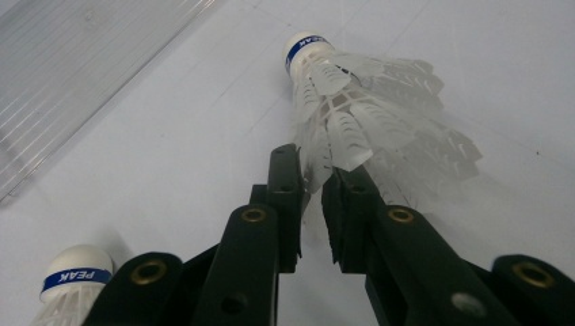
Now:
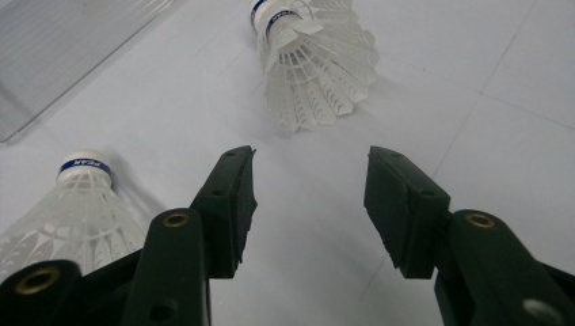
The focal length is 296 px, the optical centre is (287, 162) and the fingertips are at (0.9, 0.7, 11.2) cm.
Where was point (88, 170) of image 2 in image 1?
[79, 285]
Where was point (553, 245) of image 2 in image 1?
out of view
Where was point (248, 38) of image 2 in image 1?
[283, 83]
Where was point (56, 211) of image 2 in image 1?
out of view
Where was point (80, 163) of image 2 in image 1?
[68, 278]
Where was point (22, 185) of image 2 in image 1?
[12, 266]
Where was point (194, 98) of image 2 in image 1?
[214, 166]
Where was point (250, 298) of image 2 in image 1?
out of view
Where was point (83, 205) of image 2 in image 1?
out of view
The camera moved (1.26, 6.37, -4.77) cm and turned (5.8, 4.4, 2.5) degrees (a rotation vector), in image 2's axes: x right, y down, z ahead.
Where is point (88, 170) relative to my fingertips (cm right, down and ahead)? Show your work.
In image 1: (79, 285)
Lens distortion: small
Without the rotation = (79, 285) rotated by (-5.8, -4.4, -2.5) degrees = (38, 342)
Parallax in y = 342 - 170 = 172 px
Pixels from centre = 342 - 162 = 180 px
Depth = (focal length · move down - pixels from centre · move ahead) / parallax = (296 · 6.37 - 180 · (-4.77)) / 172 = (1885.52 - (-858.6)) / 172 = 2744.12 / 172 = 16.0 cm
Right of the camera = (x - centre x) · depth / focal length = (88 - 287) · 16.0 / 296 = -10.8 cm
Down from the camera = (y - centre y) · depth / focal length = (170 - 162) · 16.0 / 296 = 0.4 cm
Offset = (right, down, depth) - fingertips = (-10.8, 0.4, 16.0) - (0.9, 0.7, 11.2) = (-11.7, -0.3, 4.8) cm
Between the fingers? no
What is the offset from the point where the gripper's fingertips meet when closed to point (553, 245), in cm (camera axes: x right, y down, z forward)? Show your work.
In image 1: out of view, so can't triangulate
Depth by eye ≈ 13.3 cm
Right of the camera ≈ 12.1 cm
Down from the camera ≈ 3.7 cm
Offset = (right, down, depth) - fingertips = (12.1, 3.7, 13.3) - (0.9, 0.7, 11.2) = (11.2, 3.0, 2.1) cm
Between the fingers? no
